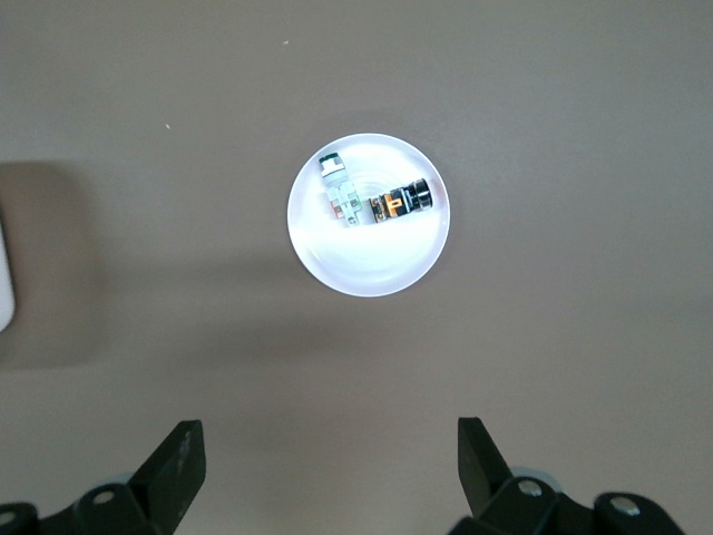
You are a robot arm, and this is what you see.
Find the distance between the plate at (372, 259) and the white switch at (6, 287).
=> around 17.6 inches
